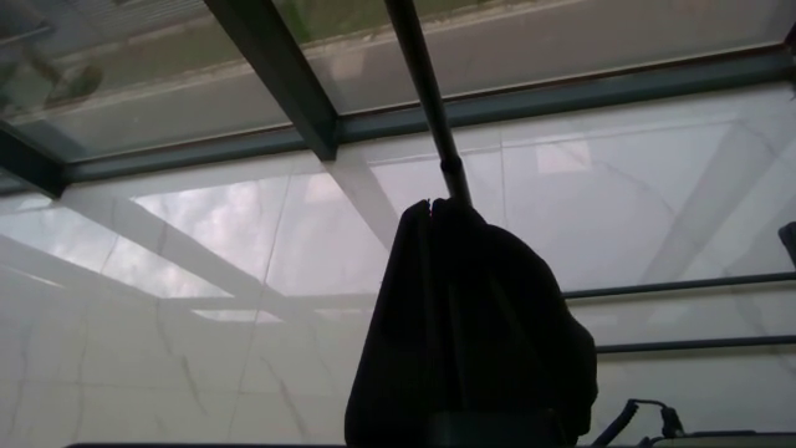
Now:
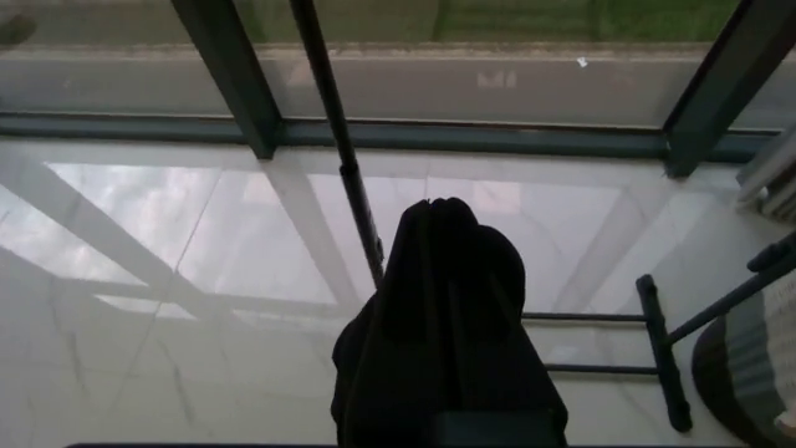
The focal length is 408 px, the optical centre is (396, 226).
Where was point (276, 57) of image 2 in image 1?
[323, 54]
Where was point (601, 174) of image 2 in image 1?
[707, 112]
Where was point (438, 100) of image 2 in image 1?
[501, 63]
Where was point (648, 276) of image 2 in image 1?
[793, 224]
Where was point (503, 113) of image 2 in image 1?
[577, 64]
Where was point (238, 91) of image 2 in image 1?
[293, 96]
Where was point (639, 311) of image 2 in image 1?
[789, 268]
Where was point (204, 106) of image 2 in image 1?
[262, 118]
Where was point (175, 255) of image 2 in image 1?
[258, 265]
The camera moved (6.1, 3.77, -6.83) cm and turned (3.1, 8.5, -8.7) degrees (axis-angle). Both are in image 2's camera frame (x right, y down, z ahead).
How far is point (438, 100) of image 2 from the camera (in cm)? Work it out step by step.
Match in image 1: (501, 63)
Lens distortion: small
Corrected for the turn = (501, 63) rotated by (-3.1, -8.5, 8.7) degrees = (458, 105)
Shift in x = 458 - 438 = 20 px
Pixels from centre = 458 - 396 = 62 px
Depth = (focal length × move right - pixels from centre × move ahead) / shift = (408 × 6.1 - 62 × (-6.83)) / 20 = (2488.8 - (-423.46)) / 20 = 2912.26 / 20 = 145.6 cm
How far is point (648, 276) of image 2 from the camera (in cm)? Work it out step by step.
Match in image 1: (793, 224)
Lens distortion: small
Corrected for the turn = (793, 224) rotated by (-3.1, -8.5, 8.7) degrees = (686, 294)
Shift in x = 686 - 648 = 38 px
Pixels from centre = 686 - 396 = 290 px
Depth = (focal length × move right - pixels from centre × move ahead) / shift = (408 × 6.1 - 290 × (-6.83)) / 38 = (2488.8 - (-1980.7)) / 38 = 4469.5 / 38 = 117.6 cm
